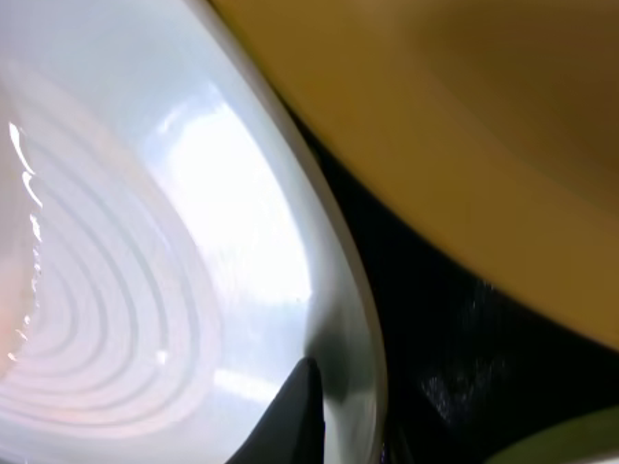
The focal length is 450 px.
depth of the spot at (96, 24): 7.4 cm
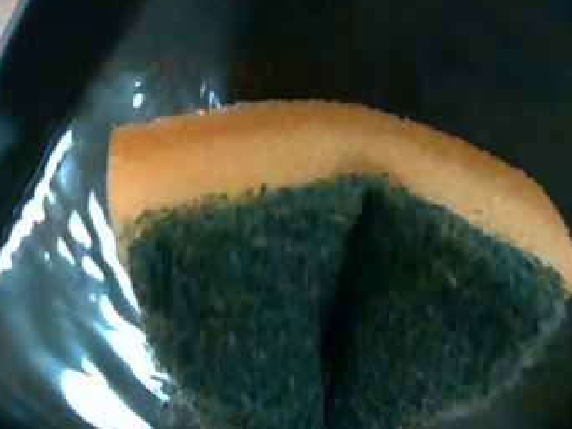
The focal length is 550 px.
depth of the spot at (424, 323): 6.7 cm
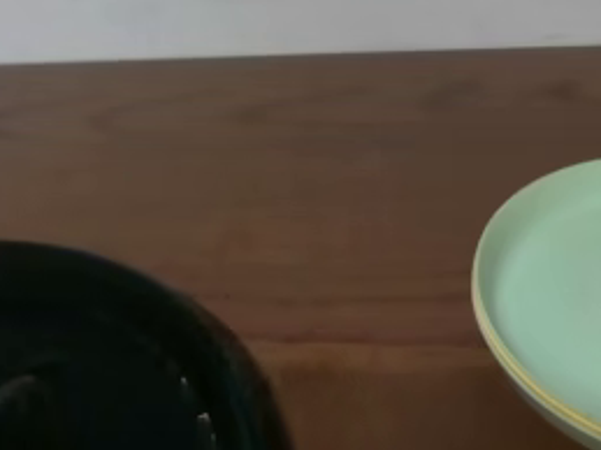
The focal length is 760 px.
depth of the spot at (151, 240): 42.2 cm
